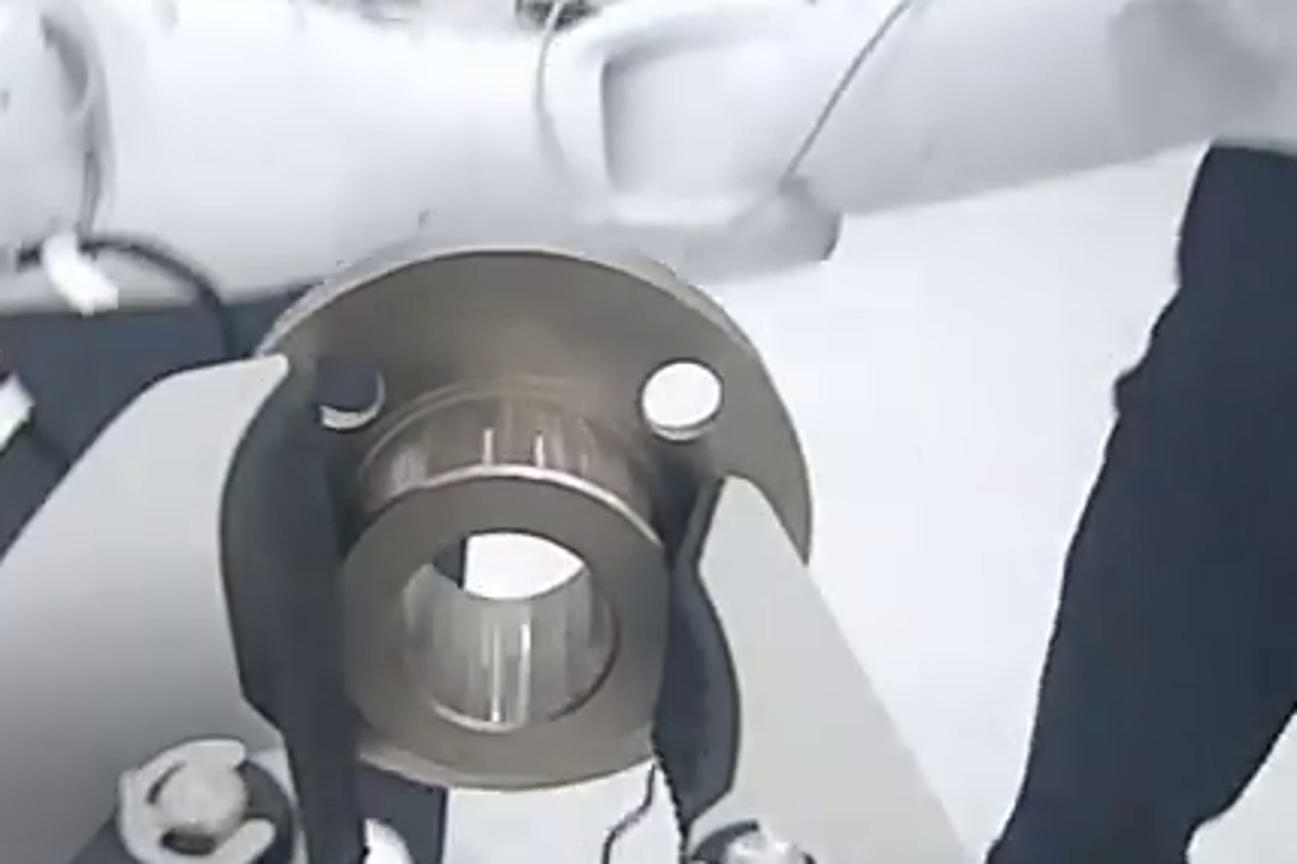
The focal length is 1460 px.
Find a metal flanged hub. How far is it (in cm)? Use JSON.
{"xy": [537, 419], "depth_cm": 12.6}
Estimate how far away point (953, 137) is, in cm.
48.4
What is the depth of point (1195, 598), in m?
0.936
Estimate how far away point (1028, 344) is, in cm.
353.9
